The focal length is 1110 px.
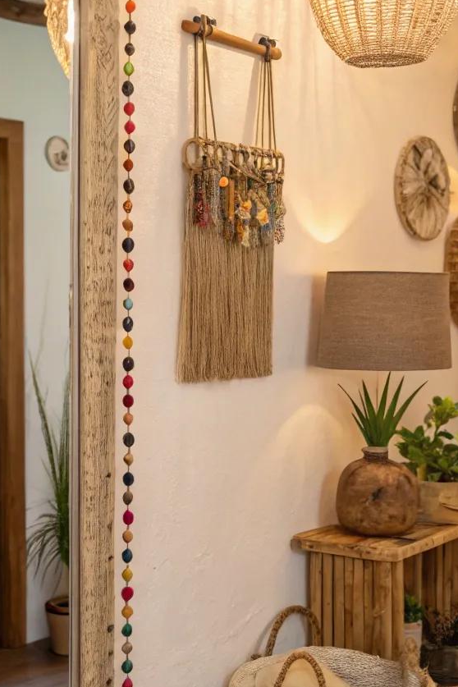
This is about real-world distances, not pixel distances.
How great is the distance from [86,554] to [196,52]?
3.80 ft

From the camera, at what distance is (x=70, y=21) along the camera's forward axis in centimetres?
209

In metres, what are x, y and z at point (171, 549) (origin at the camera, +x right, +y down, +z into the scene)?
(-0.13, 0.46, 2.48)

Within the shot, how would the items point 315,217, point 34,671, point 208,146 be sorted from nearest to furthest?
point 34,671 → point 208,146 → point 315,217

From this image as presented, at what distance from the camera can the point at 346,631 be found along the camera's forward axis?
2.88m

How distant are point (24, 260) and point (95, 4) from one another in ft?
1.69

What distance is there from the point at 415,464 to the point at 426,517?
0.59 feet

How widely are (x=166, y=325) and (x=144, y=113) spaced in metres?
0.45

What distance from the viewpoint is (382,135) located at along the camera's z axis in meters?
3.36

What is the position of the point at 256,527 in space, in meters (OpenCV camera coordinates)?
(0.07, 0.46, 2.79)

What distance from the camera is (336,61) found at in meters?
3.11

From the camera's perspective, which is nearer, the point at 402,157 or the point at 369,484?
the point at 369,484

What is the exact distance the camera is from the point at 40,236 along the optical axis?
2.04 m

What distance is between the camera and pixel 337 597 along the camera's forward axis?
2.90 m

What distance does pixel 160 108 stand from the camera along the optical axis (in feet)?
7.96

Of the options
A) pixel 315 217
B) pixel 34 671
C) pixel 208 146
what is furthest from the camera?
pixel 315 217

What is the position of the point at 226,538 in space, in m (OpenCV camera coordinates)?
(0.00, 0.47, 2.68)

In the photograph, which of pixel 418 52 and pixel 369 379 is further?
pixel 369 379

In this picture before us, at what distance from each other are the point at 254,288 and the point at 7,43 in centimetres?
97

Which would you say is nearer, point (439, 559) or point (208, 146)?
point (208, 146)

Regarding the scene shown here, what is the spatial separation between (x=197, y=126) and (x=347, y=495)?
1035mm

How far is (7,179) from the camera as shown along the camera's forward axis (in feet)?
6.51

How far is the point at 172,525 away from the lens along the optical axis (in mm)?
2488
